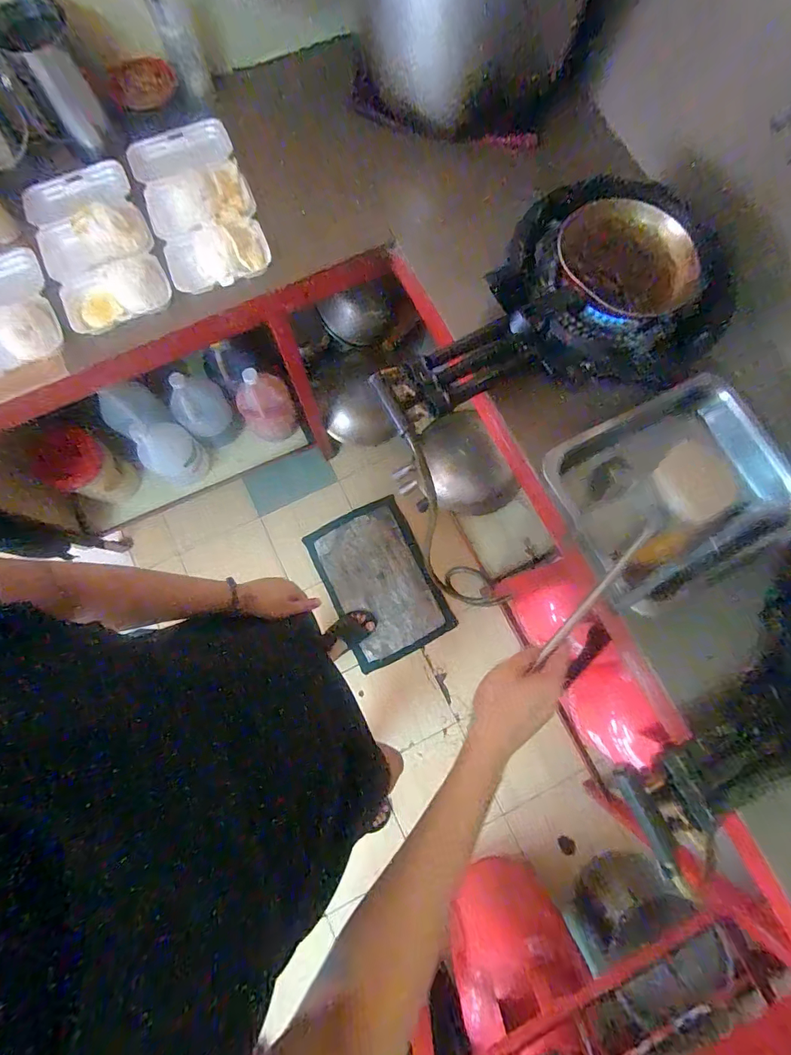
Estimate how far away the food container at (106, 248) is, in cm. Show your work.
Opposite edges: (68, 173), (124, 324)
True size ≈ 28.5 cm
Size in pixels = √((124 - 68)² + (324 - 173)²) = 161 px
Focal length ≈ 440 px
Depth = focal length × true size / size in pixels = 440 × 28.5 / 161 = 77.9 cm
